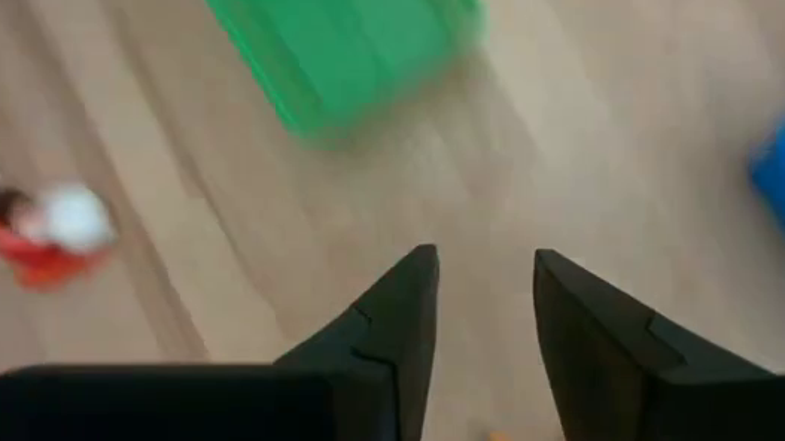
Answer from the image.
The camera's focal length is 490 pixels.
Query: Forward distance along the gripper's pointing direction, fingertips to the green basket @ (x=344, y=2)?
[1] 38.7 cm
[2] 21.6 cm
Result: 2
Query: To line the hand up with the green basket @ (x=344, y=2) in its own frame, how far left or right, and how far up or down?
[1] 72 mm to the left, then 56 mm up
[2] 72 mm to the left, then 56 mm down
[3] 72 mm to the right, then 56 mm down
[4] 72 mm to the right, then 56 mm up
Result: 1
